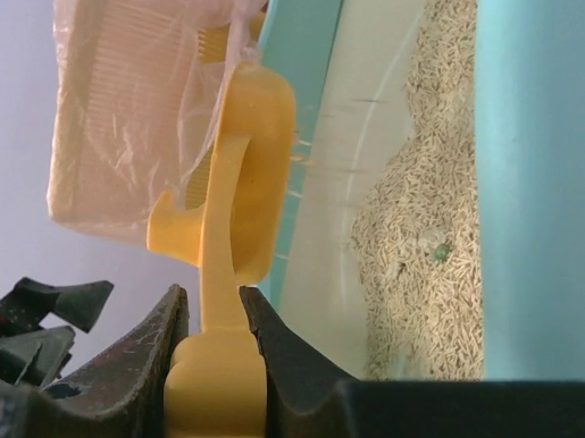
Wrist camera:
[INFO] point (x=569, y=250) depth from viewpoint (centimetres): 13
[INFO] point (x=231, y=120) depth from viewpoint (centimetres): 18
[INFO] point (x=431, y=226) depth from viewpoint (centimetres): 38
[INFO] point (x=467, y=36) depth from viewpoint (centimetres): 40
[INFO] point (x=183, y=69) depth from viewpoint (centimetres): 38
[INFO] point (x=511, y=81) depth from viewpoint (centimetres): 13
